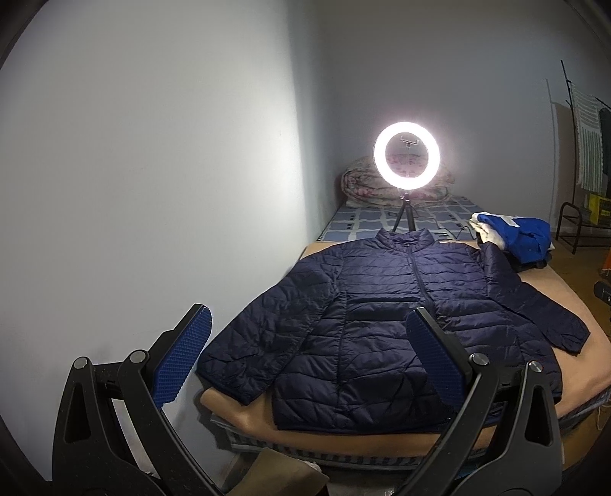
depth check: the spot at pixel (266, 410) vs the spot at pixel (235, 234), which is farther spot at pixel (235, 234)
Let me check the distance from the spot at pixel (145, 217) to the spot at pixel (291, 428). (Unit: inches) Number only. 15
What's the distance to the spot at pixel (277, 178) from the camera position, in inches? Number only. 27
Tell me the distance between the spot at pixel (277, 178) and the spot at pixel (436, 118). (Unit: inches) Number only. 61
